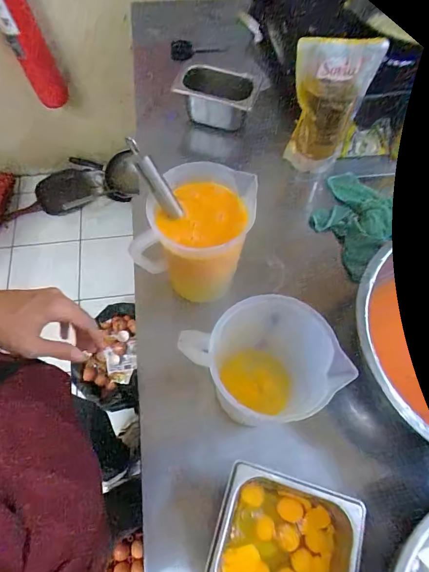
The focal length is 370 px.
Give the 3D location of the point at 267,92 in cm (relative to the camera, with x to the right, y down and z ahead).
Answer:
(11.5, -41.9, 81.0)

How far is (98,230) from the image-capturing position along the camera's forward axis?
1556 mm

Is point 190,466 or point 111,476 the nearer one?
point 190,466

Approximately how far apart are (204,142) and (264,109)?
166 millimetres

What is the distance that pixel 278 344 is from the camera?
53.2cm

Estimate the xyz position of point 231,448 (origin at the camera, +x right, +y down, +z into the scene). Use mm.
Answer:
(28, 268, 615)

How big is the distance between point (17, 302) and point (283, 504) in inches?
17.00

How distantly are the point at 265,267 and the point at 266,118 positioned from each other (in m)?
0.372

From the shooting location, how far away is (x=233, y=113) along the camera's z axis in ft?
2.729

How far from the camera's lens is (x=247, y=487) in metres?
0.521

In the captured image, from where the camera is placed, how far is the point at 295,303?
0.452 metres

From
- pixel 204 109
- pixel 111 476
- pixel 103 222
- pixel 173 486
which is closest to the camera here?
pixel 173 486

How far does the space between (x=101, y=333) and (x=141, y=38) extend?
0.938 meters

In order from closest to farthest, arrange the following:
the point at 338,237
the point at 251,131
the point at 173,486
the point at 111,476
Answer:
1. the point at 173,486
2. the point at 338,237
3. the point at 251,131
4. the point at 111,476

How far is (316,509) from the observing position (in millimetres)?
506

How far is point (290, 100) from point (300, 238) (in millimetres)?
326

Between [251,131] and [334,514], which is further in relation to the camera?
[251,131]

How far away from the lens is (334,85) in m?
0.656

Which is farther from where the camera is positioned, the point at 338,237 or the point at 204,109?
the point at 204,109

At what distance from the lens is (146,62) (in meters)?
0.713

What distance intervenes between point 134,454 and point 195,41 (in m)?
1.123

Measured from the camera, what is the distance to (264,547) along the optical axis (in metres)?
0.491

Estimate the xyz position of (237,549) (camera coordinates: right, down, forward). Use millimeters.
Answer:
(30, 344, 488)
